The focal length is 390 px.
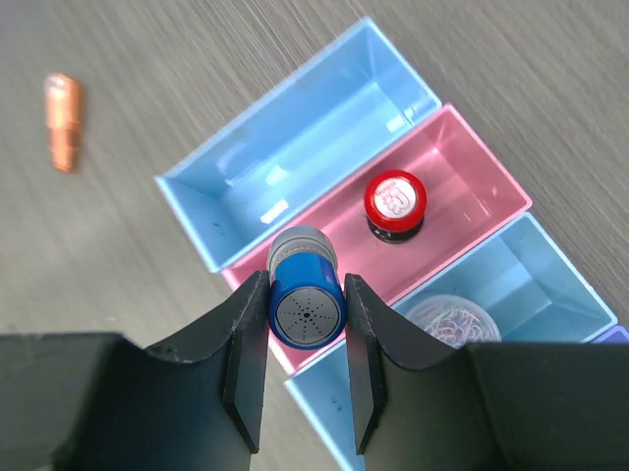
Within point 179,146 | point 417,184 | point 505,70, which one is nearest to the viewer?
point 417,184

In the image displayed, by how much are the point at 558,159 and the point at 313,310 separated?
0.24 m

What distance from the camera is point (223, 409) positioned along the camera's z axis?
6.8 centimetres

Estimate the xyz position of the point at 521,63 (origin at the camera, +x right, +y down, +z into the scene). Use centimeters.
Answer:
(15.2, -12.7, 28.2)

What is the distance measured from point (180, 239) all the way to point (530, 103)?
11.47 inches

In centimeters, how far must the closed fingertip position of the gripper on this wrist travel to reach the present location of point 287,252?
1.7

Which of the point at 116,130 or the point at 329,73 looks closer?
the point at 329,73

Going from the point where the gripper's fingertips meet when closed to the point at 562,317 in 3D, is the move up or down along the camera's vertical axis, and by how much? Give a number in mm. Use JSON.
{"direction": "down", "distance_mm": 34}

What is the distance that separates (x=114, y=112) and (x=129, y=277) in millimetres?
147

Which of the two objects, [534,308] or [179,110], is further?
[179,110]

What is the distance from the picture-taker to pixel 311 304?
12.8cm

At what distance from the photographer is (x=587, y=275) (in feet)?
0.87

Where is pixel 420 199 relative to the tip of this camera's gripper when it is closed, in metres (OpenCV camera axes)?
(0.060, -0.038, 0.064)

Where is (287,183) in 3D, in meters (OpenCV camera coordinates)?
(-0.022, -0.040, 0.304)

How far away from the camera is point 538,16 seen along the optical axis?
0.28 metres

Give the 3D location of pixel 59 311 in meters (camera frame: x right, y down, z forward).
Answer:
(-0.228, 0.068, 0.338)

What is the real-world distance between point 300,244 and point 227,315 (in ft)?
0.23

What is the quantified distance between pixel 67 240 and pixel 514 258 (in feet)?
1.21

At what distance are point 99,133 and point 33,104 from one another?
7.8cm

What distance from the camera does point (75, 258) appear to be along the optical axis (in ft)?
1.11

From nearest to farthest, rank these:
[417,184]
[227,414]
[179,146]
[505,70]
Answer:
[227,414], [417,184], [505,70], [179,146]

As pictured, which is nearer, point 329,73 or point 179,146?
point 329,73

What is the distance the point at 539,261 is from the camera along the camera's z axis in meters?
0.24

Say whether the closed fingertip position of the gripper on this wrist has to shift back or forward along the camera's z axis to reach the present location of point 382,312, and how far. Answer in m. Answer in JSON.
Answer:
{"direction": "back", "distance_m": 0.048}

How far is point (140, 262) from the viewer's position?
12.86 inches

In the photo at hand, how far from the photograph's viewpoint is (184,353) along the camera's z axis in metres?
0.07

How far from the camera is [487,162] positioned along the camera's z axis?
0.721ft
